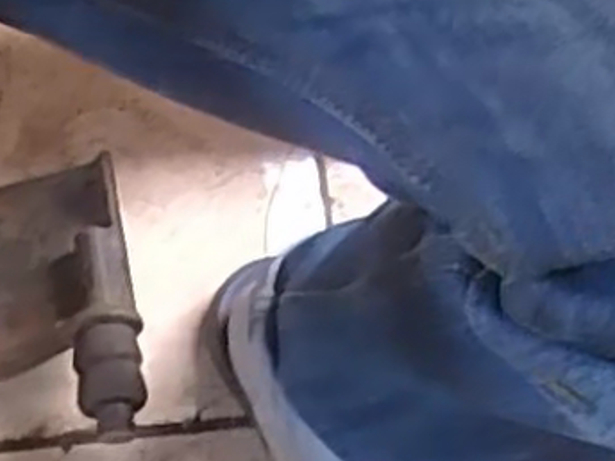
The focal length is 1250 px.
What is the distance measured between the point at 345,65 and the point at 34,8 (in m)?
0.153

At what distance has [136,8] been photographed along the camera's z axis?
0.380 meters

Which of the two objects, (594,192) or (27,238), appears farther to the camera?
(27,238)

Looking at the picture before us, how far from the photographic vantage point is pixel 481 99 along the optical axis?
277mm

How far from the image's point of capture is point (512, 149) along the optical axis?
27.1 centimetres

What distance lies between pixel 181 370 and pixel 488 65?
1.435 feet

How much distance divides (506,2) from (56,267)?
437mm

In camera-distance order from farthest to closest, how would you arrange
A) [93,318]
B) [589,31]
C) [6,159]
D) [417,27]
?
[6,159] → [93,318] → [417,27] → [589,31]

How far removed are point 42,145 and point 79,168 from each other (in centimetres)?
3.4

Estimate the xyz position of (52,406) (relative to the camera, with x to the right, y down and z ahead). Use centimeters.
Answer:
(-13.7, 9.5, 66.7)

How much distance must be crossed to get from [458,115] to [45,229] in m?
0.432

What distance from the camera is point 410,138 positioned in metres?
0.299

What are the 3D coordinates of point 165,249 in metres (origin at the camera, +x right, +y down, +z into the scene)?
(-0.080, 0.011, 0.704)

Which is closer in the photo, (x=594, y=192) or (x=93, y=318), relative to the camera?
(x=594, y=192)

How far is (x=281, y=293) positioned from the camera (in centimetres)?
53.4

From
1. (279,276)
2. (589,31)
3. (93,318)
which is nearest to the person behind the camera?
(589,31)

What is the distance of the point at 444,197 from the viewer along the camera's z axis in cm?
29.6

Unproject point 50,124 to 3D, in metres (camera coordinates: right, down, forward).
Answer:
(-0.148, -0.061, 0.712)

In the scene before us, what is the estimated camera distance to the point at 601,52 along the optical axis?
0.252 metres

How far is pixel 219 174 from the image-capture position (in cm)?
71.5

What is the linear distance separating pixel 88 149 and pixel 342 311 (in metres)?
0.304

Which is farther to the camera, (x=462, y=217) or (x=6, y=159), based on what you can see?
(x=6, y=159)

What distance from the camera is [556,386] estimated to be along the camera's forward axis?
1.020 feet
